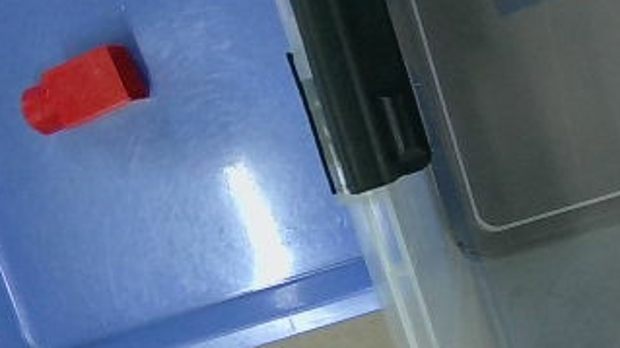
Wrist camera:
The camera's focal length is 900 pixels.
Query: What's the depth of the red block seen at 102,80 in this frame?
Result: Around 459 millimetres.
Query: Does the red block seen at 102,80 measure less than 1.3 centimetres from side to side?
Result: nope
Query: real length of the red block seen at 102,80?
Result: It measures roughly 63 millimetres.
